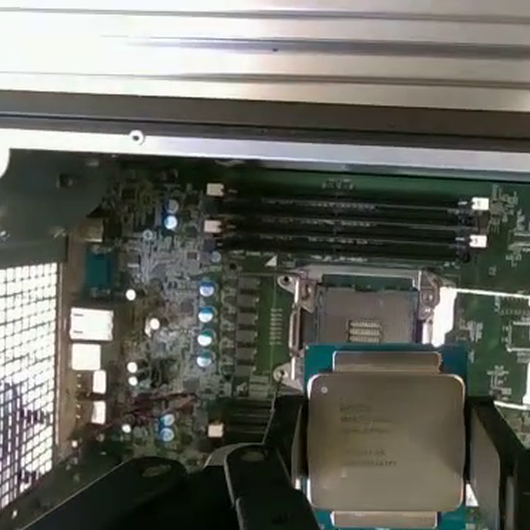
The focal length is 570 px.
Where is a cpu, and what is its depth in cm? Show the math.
Position in the image: (386, 440)
Edge pixels: (384, 528), (387, 352)
Size in pixels = √((387 - 384)² + (528 - 352)²) = 176 px
Real size ≈ 4.8 cm
Depth = focal length × real size / size in pixels = 570 × 4.8 / 176 = 15.5 cm
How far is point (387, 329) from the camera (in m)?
0.329
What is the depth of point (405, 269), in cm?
32.9
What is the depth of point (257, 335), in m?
0.332
